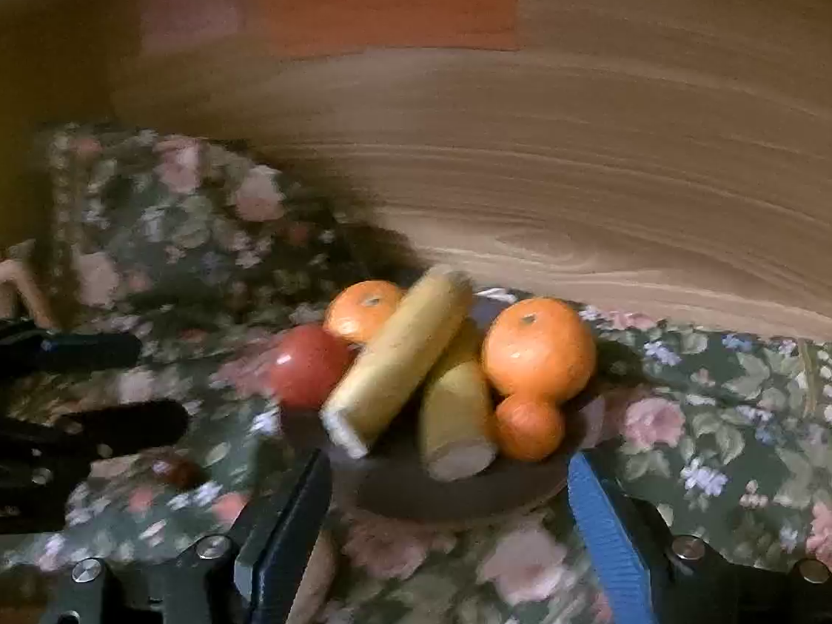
Prompt: Quick check: is the mandarin more than 9 centimeters wide?
Response: No

Prompt: Which way across the photo must the mandarin be dragged so that it reaches the apple? Answer right or left.
Response: Left

Prompt: Which side of the image would the mandarin move toward on its way to the banana, the left or the right?
Response: Left

